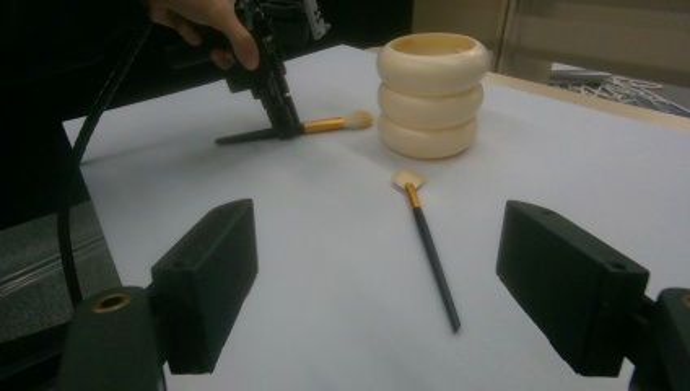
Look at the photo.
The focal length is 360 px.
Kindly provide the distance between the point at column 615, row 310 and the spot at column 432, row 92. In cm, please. 26 centimetres.
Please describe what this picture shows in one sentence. Between the open dark jaws of a gripper, a white tabletop is visible with two dark-handled brushes and a cream ringed container, while a person's hand at the upper left holds a black device over one of the brushes.
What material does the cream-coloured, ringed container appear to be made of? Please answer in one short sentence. It appears to be made of a smooth, glossy material such as plastic or ceramic.
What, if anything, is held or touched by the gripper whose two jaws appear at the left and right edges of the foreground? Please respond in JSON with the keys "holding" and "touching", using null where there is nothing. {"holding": null, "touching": null}
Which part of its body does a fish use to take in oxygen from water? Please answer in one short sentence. A fish uses its gills to take in oxygen from water.
